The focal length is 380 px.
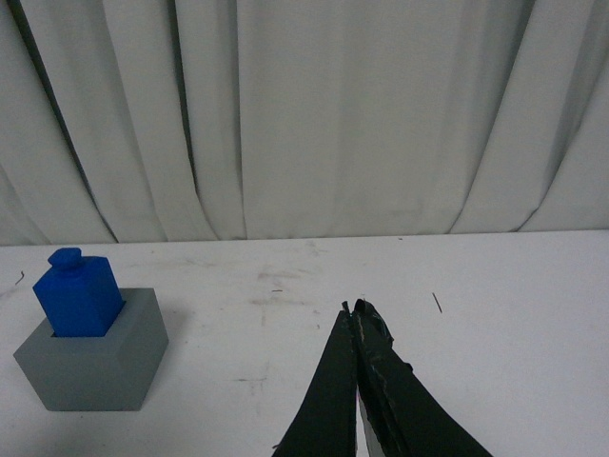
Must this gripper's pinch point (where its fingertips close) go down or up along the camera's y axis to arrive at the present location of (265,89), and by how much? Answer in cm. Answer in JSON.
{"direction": "up", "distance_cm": 19.9}

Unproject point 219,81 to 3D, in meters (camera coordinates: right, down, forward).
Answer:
(-0.104, -0.184, 0.457)

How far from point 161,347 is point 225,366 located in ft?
0.243

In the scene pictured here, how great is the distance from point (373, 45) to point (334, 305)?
0.321 meters

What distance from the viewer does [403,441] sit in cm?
6.1

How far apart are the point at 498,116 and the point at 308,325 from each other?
370 millimetres

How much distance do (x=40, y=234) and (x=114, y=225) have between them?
13.0cm

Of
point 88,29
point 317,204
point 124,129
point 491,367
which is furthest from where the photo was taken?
point 317,204

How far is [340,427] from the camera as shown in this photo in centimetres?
6.3

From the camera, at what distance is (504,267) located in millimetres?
548

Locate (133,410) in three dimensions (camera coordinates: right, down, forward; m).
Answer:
(-0.163, 0.170, 0.358)

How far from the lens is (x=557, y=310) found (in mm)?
470

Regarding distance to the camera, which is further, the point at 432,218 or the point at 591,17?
the point at 432,218

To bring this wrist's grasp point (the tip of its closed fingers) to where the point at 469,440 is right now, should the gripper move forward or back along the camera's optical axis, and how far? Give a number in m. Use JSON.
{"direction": "back", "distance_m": 0.040}

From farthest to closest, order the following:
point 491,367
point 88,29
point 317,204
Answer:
point 317,204, point 88,29, point 491,367

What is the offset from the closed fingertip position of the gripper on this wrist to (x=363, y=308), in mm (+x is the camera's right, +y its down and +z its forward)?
(9, -1, 7)

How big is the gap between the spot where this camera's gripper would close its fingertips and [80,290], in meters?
0.289

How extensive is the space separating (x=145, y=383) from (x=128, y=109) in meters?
0.333

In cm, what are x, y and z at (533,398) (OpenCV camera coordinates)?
(22.2, 16.1, 36.5)

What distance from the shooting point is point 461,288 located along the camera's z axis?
511 millimetres

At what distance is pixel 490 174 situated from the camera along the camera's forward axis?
55.5cm

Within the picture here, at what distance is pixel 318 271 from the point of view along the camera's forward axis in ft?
1.792

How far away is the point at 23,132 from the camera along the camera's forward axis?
48.7 centimetres

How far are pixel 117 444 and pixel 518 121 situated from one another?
23.20 inches

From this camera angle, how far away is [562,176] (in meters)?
0.561

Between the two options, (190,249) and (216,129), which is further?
(190,249)
